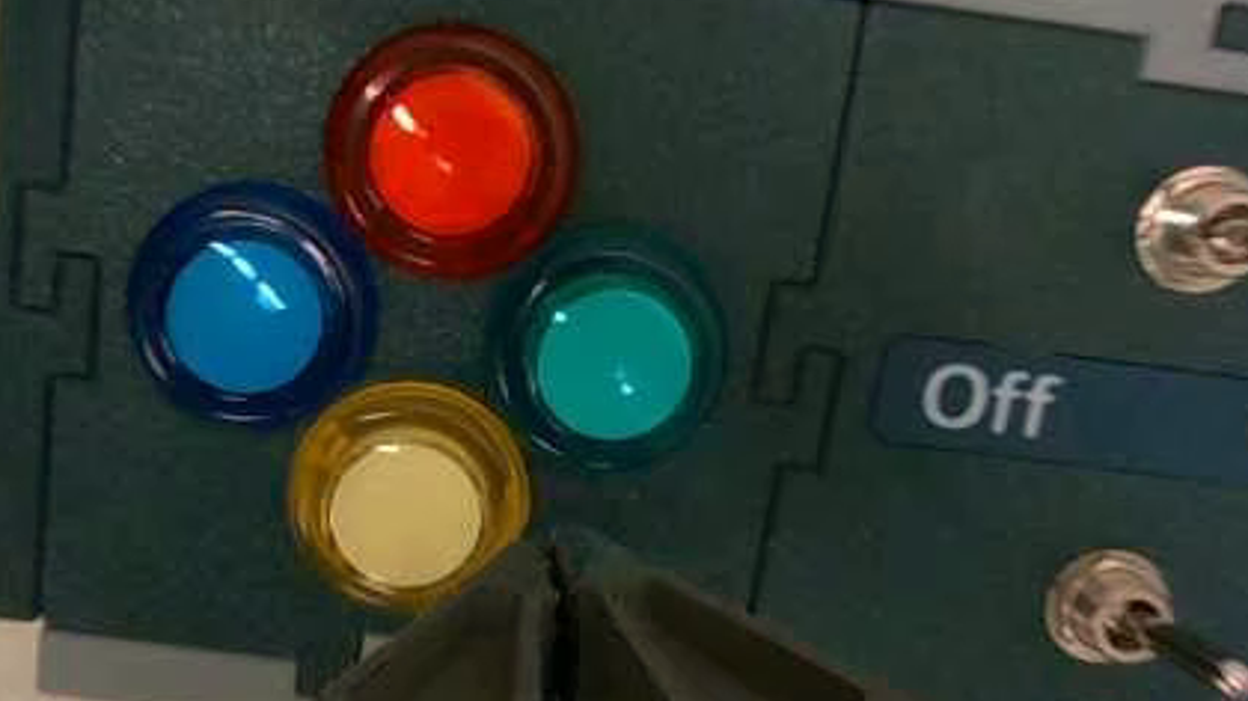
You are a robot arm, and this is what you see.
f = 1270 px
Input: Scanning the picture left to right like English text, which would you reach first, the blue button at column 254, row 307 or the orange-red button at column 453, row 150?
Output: The blue button.
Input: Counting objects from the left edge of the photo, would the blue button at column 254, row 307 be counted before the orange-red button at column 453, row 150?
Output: Yes.
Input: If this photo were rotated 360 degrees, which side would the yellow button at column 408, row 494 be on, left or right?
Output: Left.
